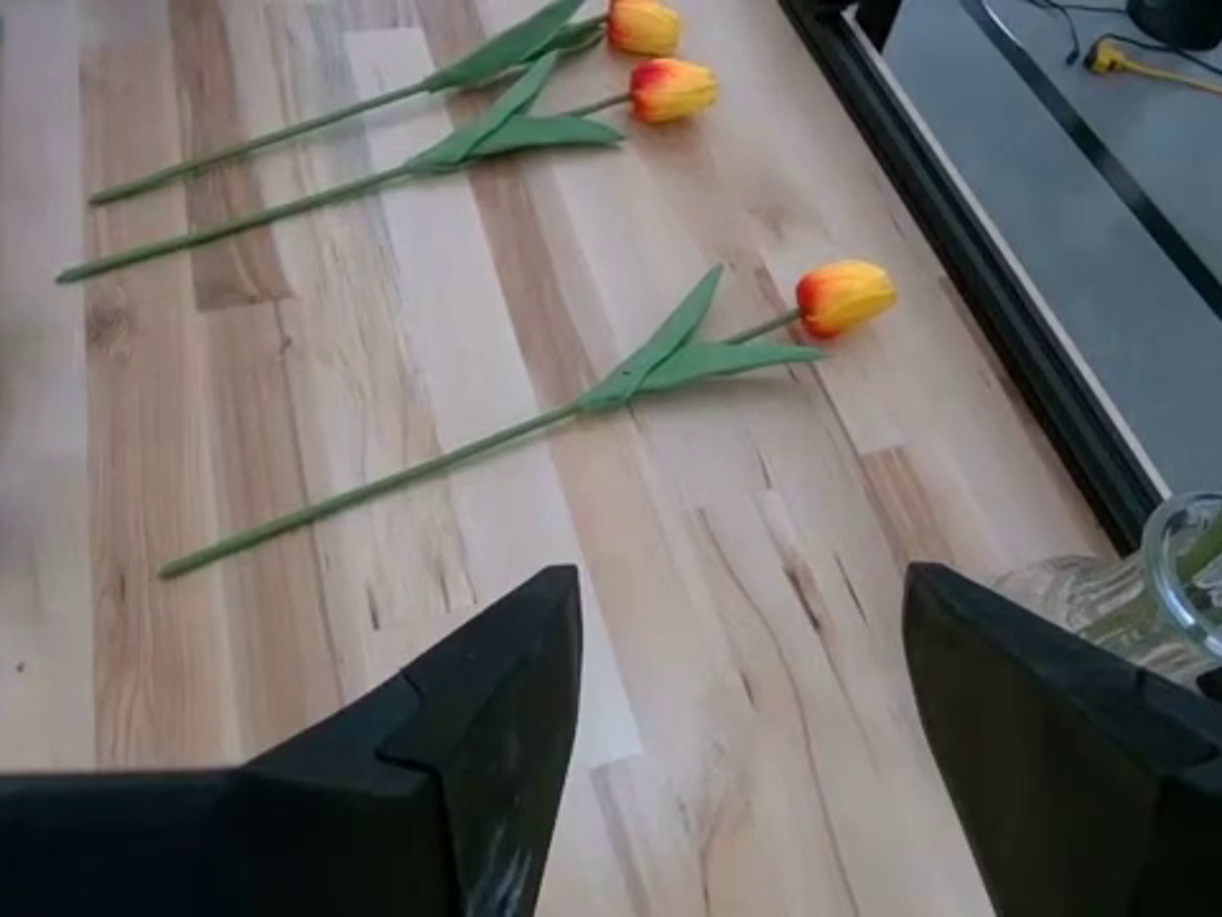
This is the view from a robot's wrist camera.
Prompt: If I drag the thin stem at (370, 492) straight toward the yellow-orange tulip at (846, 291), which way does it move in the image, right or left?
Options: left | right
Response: right

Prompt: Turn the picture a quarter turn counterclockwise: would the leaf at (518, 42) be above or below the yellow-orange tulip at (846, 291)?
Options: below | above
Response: below

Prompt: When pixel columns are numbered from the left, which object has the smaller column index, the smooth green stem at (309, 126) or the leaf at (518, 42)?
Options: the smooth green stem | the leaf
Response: the smooth green stem

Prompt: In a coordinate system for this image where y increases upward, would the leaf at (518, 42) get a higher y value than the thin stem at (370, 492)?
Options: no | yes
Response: yes

